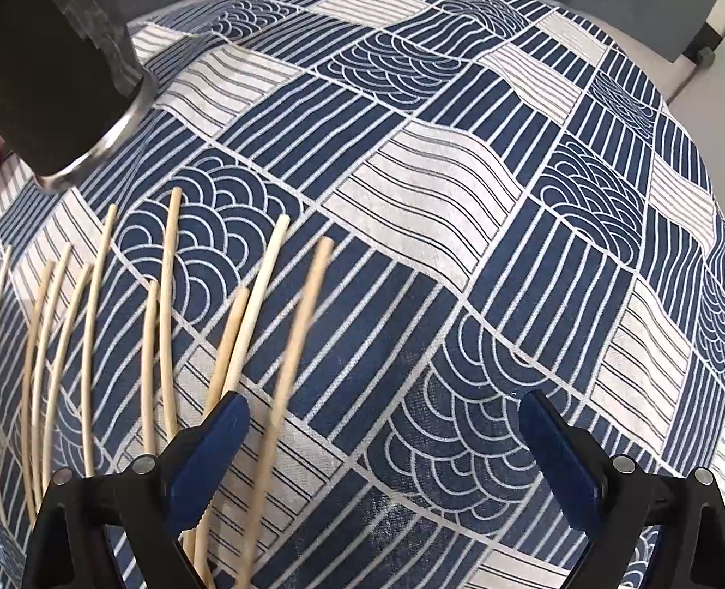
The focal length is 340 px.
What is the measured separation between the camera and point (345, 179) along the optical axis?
144mm

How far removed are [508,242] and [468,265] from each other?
0.024 meters

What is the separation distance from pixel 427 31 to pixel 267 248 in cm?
20.2

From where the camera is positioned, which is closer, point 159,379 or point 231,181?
point 159,379

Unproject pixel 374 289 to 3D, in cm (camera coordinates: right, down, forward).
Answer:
(0.5, -0.2, 13.0)

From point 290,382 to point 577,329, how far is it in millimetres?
123

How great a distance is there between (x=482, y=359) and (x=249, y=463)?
0.319 ft

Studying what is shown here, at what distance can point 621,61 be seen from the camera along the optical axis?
207 millimetres

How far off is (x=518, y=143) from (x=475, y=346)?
117 mm

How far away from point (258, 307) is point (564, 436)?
11.2 cm

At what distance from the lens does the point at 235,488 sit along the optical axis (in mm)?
105

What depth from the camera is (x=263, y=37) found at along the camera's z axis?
0.181m

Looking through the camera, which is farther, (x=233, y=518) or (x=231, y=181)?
(x=231, y=181)

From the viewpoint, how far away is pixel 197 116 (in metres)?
0.156

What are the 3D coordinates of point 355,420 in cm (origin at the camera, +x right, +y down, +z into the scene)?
(-0.3, 4.5, 11.5)

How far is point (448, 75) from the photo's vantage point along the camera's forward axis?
17.2 centimetres

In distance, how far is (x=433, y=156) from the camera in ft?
0.493

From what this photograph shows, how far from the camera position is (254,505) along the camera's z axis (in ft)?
0.340

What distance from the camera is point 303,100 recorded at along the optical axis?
6.29 inches

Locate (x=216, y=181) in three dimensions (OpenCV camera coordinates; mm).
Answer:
(-70, -54, 143)

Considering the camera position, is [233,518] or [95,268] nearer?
[233,518]
